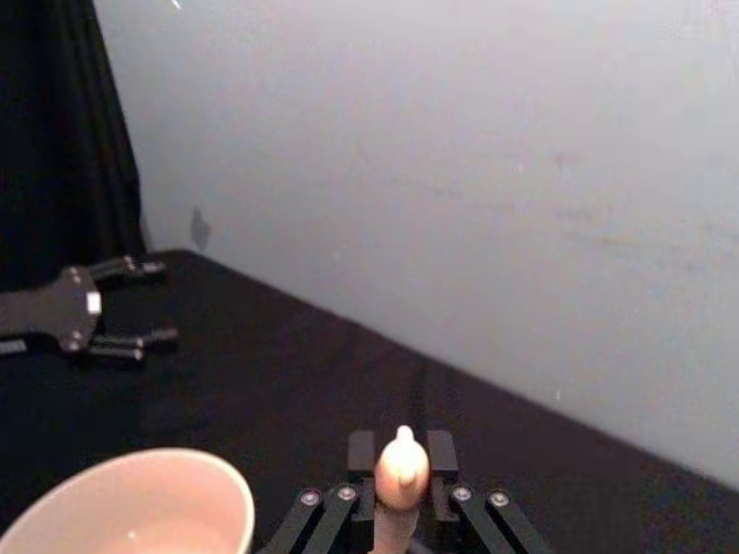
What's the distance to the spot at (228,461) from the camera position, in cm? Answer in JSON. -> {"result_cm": 43}
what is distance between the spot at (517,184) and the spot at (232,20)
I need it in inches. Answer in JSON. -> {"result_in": 16}
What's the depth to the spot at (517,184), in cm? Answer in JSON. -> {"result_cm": 43}
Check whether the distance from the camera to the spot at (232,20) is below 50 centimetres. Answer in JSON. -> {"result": false}
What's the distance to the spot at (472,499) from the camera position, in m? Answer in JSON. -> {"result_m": 0.13}
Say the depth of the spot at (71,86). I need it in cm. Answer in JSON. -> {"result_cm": 88}
